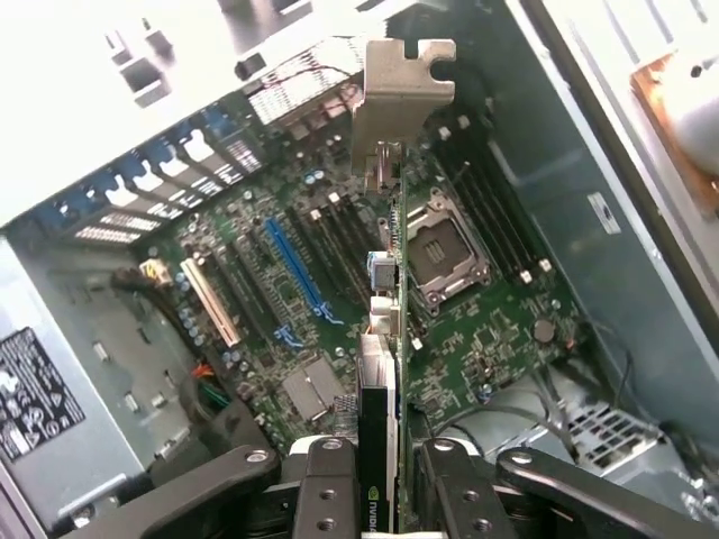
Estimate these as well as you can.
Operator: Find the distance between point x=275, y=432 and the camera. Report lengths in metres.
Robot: 0.403 metres or so.
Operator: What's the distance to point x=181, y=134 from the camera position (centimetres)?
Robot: 28.7 centimetres, roughly.
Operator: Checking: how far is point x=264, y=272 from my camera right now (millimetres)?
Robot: Approximately 402 millimetres.
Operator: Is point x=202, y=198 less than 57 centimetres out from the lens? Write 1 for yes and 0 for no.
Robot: 1
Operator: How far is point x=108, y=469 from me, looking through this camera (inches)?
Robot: Approximately 10.1 inches.
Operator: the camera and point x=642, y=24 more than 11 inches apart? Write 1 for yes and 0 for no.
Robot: 1
